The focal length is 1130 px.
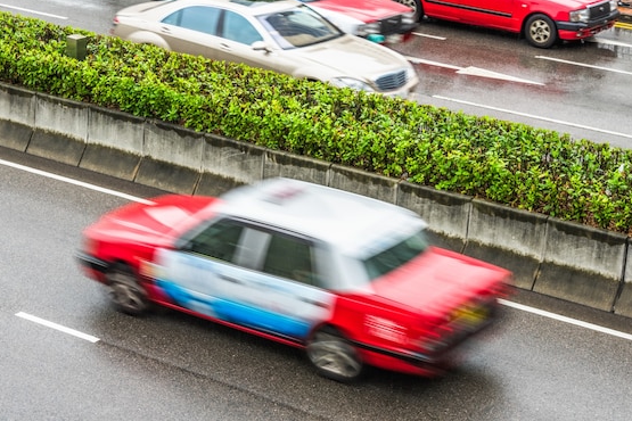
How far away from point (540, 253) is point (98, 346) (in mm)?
4689

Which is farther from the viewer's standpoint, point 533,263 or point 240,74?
point 240,74

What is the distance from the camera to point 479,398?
32.5ft

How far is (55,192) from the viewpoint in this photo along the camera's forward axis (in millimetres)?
14299

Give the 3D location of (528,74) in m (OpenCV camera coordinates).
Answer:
(3.74, -2.39, 19.77)

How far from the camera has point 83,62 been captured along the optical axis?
15.8m

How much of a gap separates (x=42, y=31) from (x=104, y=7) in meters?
6.06

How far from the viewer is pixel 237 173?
1402 centimetres

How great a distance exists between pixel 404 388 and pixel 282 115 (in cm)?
482

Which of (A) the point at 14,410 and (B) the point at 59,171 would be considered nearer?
(A) the point at 14,410

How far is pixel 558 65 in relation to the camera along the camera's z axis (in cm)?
2038

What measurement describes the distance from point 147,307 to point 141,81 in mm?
4777

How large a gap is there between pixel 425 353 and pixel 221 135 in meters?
5.80

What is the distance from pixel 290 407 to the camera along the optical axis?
9670 millimetres

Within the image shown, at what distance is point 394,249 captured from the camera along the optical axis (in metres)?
10.1

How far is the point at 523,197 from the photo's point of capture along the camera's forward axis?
12.2m

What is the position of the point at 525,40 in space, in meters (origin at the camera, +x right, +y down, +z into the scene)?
(4.07, -3.31, 21.90)

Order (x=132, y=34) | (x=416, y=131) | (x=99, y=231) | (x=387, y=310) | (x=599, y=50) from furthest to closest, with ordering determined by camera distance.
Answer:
(x=599, y=50), (x=132, y=34), (x=416, y=131), (x=99, y=231), (x=387, y=310)

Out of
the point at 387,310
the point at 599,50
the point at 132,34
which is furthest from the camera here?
the point at 599,50

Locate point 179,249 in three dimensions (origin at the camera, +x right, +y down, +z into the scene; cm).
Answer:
(-127, 37, 1053)

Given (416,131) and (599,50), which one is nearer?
(416,131)

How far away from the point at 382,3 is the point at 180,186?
7.25m

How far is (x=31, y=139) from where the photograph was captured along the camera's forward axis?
15.7 metres
